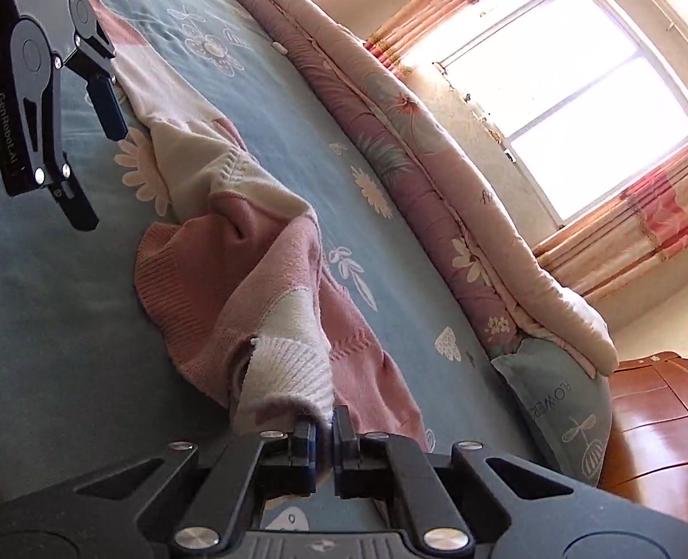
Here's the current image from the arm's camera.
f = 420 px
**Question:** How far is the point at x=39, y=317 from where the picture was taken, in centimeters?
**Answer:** 23 centimeters

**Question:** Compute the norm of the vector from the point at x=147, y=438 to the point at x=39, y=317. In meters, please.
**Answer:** 0.11 meters

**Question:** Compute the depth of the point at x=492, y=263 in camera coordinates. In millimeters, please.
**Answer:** 1059 millimeters

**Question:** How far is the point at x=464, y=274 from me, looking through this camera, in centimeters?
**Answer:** 104 centimeters

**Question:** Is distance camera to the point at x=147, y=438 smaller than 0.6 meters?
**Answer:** Yes

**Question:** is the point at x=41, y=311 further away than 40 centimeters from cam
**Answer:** No

